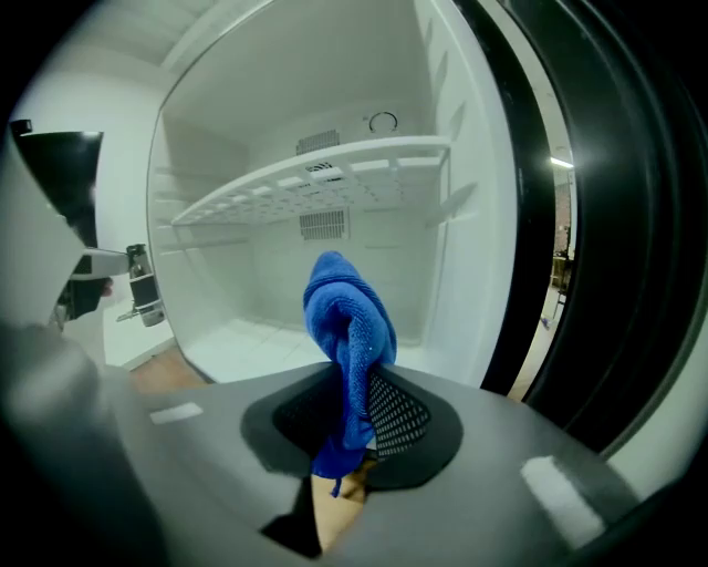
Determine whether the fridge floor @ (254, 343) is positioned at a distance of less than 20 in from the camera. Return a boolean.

True

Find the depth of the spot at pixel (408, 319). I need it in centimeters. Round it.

28 cm.

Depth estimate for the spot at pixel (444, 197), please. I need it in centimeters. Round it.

11 cm.

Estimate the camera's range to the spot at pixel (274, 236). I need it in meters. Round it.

0.32 m.

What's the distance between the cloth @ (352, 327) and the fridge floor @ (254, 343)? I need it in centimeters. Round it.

23 cm.

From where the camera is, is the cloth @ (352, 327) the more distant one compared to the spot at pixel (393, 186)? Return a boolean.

False

